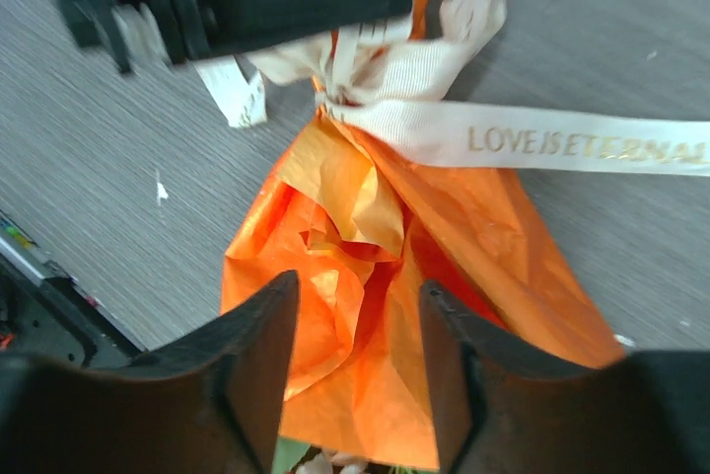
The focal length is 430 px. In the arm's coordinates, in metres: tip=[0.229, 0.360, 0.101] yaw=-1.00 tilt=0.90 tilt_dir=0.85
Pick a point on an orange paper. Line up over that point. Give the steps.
Orange paper: at (376, 222)
Going straight down, the gripper lands at: (380, 277)
Offset right in the picture ≈ 0.001 m
Offset up in the picture ≈ 0.022 m
Picture right, in the arm's axes = (cos(yaw), sin(yaw)) = (cos(-1.00), sin(-1.00)) = (0.540, -0.841)
Picture up, in the arm's axes = (-sin(yaw), cos(yaw)) = (0.841, 0.540)
Move = offset right * picture right + offset up * picture up = 0.001 * (0.540, -0.841) + 0.022 * (0.841, 0.540) = (0.019, 0.011) m
Target = tip + move = (0.229, 0.360) + (0.019, 0.011) = (0.248, 0.371) m
Distance to move = sqrt(0.019^2 + 0.011^2) = 0.022 m
Lined up before moving (within 0.02 m)? 0.022 >= 0.02, so no
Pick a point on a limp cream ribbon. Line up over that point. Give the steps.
Limp cream ribbon: at (388, 74)
Going straight down, the gripper lands at: (380, 277)
Offset right in the picture ≈ 0.004 m
Offset up in the picture ≈ 0.081 m
Picture right, in the arm's axes = (cos(yaw), sin(yaw)) = (cos(-1.00), sin(-1.00)) = (0.540, -0.841)
Picture up, in the arm's axes = (-sin(yaw), cos(yaw)) = (0.841, 0.540)
Move = offset right * picture right + offset up * picture up = 0.004 * (0.540, -0.841) + 0.081 * (0.841, 0.540) = (0.070, 0.040) m
Target = tip + move = (0.229, 0.360) + (0.070, 0.040) = (0.299, 0.400) m
Distance to move = sqrt(0.070^2 + 0.040^2) = 0.081 m
Lined up before moving (within 0.02 m)? 0.081 >= 0.02, so no
